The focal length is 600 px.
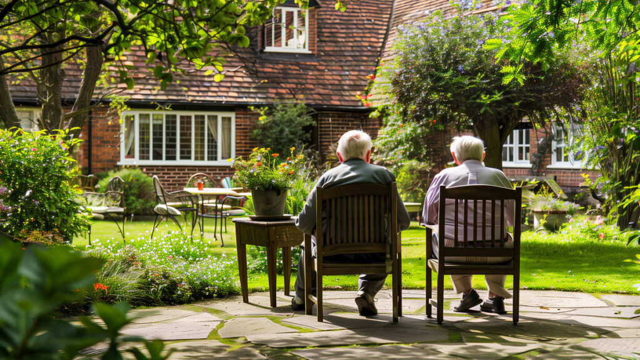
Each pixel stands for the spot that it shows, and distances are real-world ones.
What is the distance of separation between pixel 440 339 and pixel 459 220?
1145mm

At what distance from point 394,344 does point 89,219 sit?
5543 millimetres

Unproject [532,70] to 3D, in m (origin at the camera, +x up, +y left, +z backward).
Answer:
(1.68, -3.27, -9.17)

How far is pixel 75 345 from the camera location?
1.50ft

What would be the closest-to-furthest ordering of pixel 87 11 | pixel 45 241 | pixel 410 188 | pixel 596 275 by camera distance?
pixel 87 11, pixel 45 241, pixel 596 275, pixel 410 188

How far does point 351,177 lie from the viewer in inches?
174

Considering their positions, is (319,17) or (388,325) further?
(319,17)

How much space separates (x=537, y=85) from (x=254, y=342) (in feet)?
23.5

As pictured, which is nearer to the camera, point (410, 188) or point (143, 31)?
point (143, 31)

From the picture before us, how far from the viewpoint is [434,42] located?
998 cm

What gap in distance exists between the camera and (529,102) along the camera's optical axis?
930 centimetres

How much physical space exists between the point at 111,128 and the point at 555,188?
35.4 feet

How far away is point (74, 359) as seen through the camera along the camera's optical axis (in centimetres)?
48

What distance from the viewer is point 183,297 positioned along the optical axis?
4.97 metres

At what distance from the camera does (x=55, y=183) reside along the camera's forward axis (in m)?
6.49

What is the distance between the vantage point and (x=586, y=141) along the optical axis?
33.4 ft

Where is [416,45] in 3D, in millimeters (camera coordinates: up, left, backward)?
(2271, -1628, -10055)

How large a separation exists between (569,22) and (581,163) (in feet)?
23.9

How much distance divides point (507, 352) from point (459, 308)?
1311mm

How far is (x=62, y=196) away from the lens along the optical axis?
6504 mm

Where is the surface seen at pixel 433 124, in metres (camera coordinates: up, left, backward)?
(0.96, -1.96, -10.30)

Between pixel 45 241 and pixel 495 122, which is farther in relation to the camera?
pixel 495 122

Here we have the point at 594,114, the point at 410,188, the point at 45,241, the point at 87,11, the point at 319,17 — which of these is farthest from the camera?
the point at 319,17
